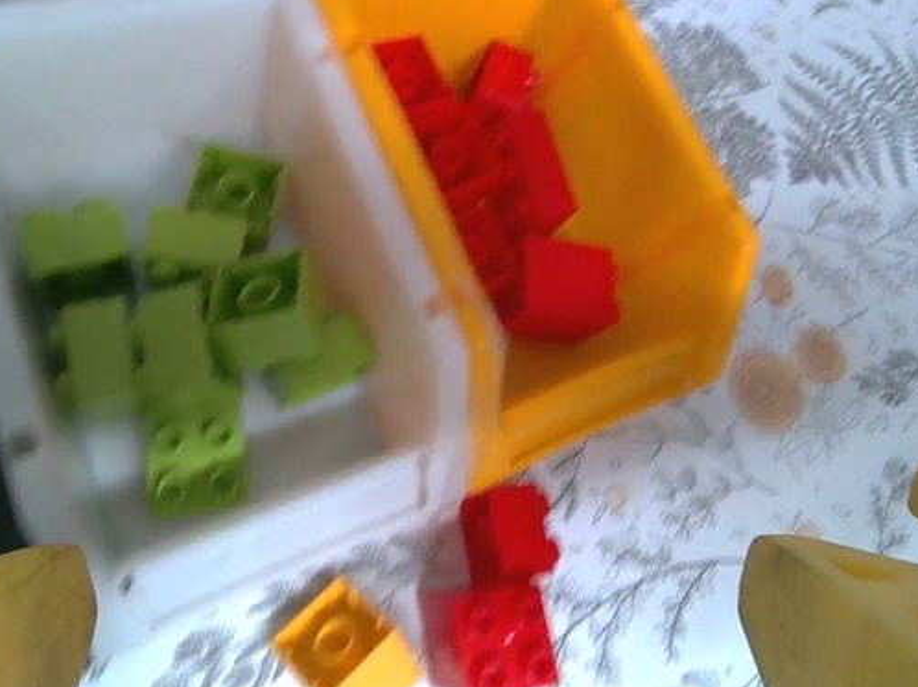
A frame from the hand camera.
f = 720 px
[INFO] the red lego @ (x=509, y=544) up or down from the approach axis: down
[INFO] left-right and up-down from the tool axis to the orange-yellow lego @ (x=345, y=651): left by 0.8 inches and down by 4.8 inches
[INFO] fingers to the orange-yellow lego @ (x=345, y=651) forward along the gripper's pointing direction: 3.3 inches
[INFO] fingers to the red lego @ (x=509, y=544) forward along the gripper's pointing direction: 4.4 inches
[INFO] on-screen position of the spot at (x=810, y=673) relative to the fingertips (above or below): below
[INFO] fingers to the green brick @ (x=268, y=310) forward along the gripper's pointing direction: 5.2 inches
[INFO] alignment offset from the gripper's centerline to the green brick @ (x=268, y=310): left by 1.7 inches and down by 1.0 inches
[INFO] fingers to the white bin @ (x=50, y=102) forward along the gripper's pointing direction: 6.6 inches
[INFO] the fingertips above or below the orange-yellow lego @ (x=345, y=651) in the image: above
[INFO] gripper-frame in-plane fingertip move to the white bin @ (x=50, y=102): left by 4.6 inches and up by 1.2 inches
